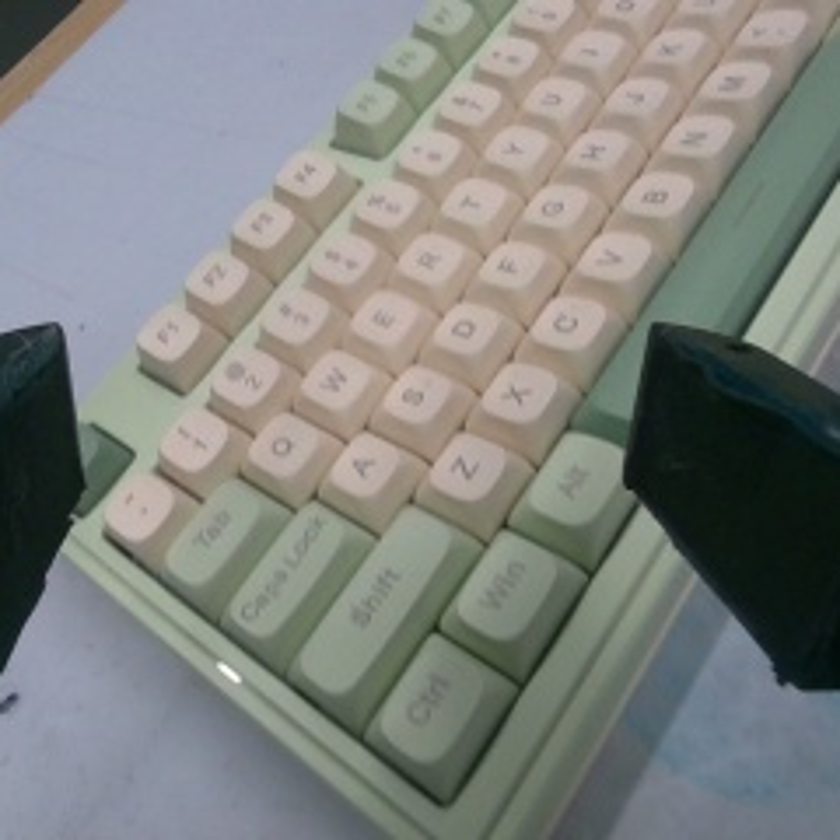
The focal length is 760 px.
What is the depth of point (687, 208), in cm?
16.1
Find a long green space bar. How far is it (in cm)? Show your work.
Position in the image: (719, 281)
Endpoints: (714, 211), (786, 260)
Size in the image = √((786 - 714)² + (260 - 211)²) = 87 px
Real size ≈ 1.7 cm
Distance from the camera = focal length · real size / size in the image = 760 · 1.7 / 87 = 14.9 cm
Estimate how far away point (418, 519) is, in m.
0.145
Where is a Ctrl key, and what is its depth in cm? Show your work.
Position in the image: (446, 708)
Endpoints: (404, 771), (476, 664)
Size in the image = √((476 - 404)² + (771 - 664)²) = 129 px
Real size ≈ 2.1 cm
Distance from the camera = focal length · real size / size in the image = 760 · 2.1 / 129 = 12.4 cm
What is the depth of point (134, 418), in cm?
19.0
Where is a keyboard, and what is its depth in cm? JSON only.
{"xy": [600, 166], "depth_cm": 17.4}
